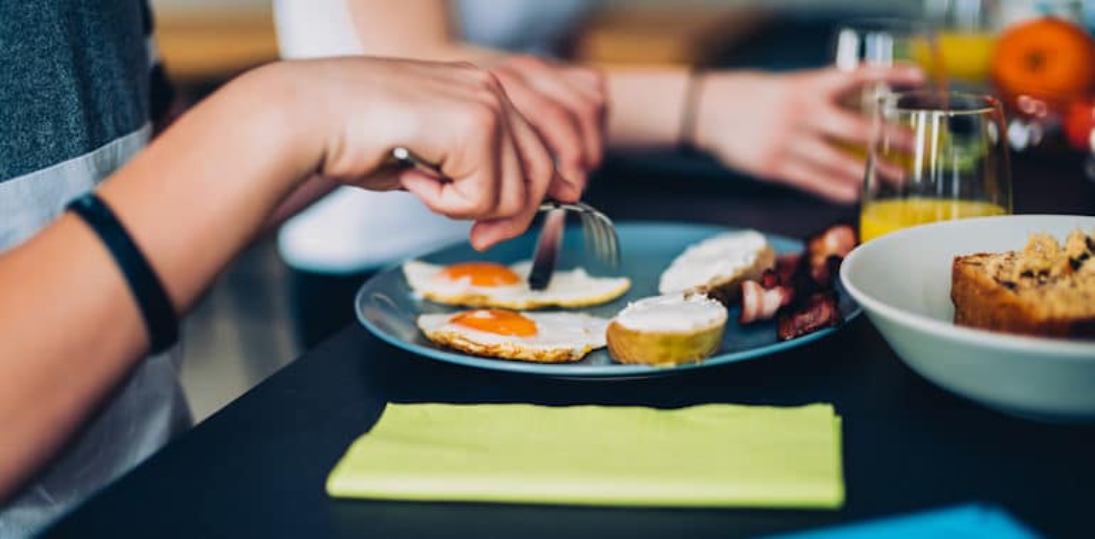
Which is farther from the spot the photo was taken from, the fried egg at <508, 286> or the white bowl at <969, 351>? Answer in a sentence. It's the fried egg.
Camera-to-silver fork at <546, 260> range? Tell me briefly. Estimated at 37.0 inches.
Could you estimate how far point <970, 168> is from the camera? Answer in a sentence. I'd estimate 34.1 inches.
